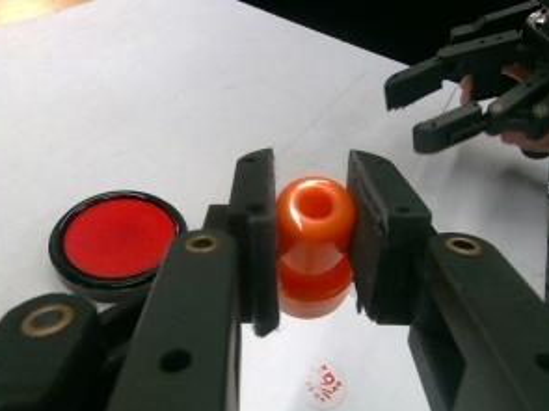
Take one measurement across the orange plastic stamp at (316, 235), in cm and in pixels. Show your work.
Physical span ~ 3.8 cm
Endpoints: (316, 177), (316, 317)
Apparent span = 317 - 177 = 140 px
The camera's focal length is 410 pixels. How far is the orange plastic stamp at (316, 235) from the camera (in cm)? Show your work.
Depth = focal length * physical span / apparent span = 410 * 3.8 / 140 = 11.1 cm
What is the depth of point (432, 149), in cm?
24.8
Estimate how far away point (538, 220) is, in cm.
30.6
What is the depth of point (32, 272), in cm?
20.2
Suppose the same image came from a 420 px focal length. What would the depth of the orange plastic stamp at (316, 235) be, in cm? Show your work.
Depth = focal length * physical span / apparent span = 420 * 3.8 / 140 = 11.4 cm
